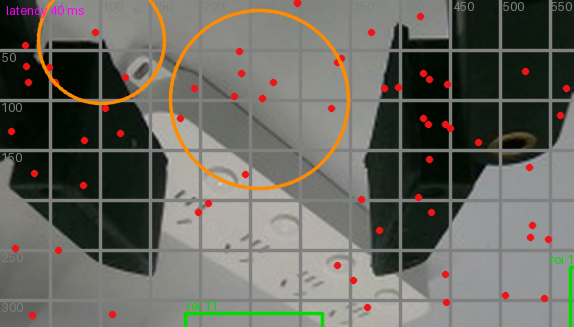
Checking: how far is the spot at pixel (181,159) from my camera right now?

23.4 centimetres.

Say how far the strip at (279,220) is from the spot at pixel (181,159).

5.7 centimetres.

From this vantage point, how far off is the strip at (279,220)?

25.6 centimetres.

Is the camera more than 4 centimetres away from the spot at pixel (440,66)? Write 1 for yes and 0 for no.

1

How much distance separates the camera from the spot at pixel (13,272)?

35.5 centimetres.

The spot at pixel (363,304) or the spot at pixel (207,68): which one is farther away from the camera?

The spot at pixel (363,304).

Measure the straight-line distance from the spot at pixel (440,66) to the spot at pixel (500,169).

20.5 centimetres.

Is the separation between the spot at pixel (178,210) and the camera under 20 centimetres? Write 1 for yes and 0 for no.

0

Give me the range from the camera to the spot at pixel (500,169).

27.0 centimetres.

